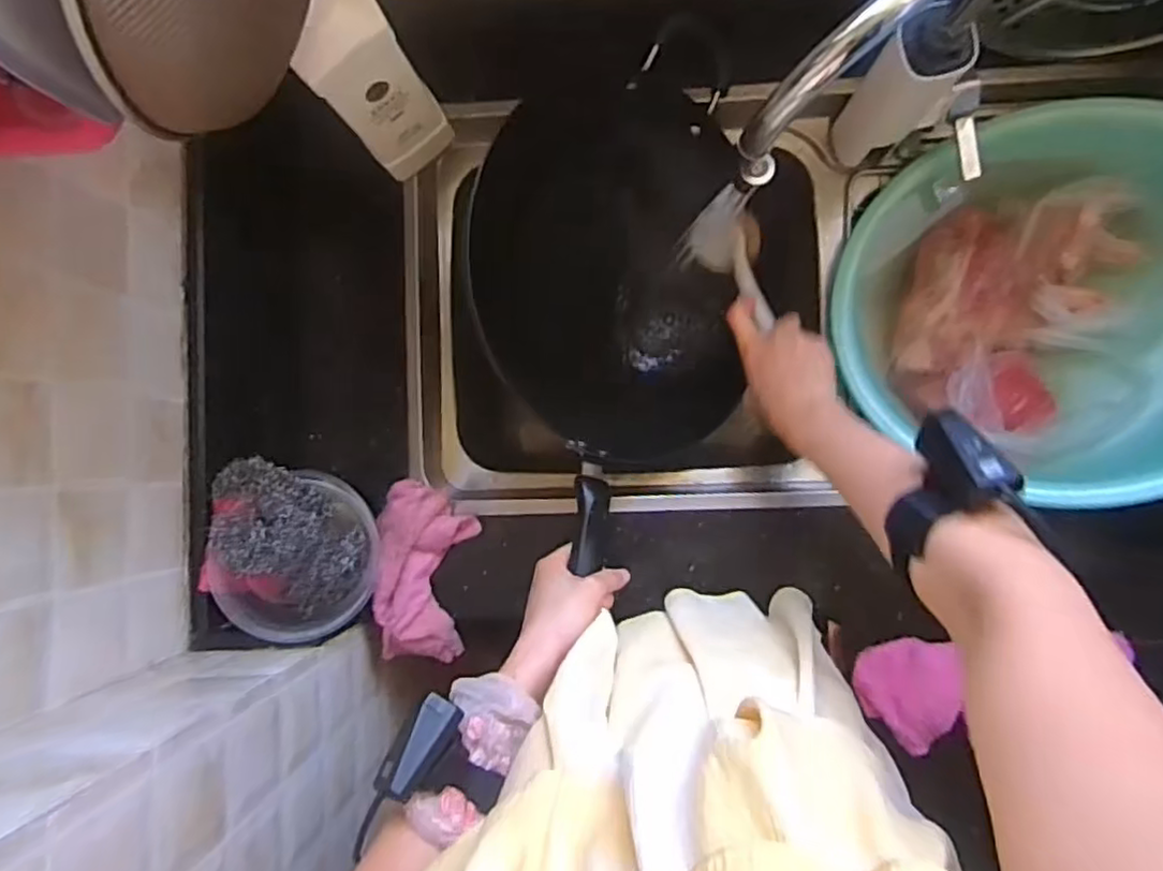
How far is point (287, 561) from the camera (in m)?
0.60
